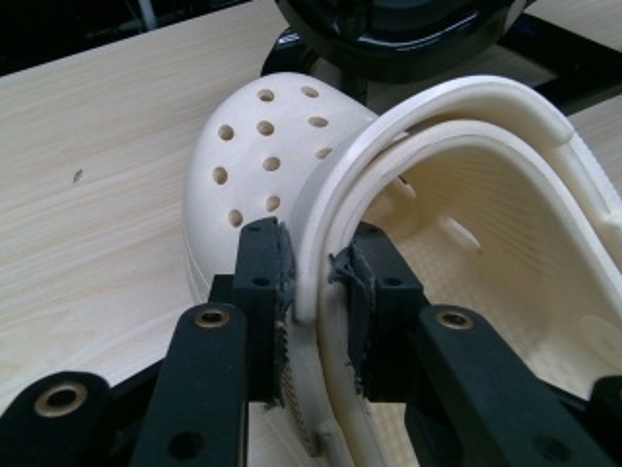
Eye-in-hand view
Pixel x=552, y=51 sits 36.6 cm from the camera.
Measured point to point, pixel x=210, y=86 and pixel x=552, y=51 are 29.3 cm apart.
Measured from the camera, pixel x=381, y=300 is 7.7 cm away.
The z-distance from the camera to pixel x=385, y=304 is 7.8 cm.
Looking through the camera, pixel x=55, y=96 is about 38.7 cm away.
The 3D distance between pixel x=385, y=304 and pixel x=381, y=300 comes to 0.1 cm.
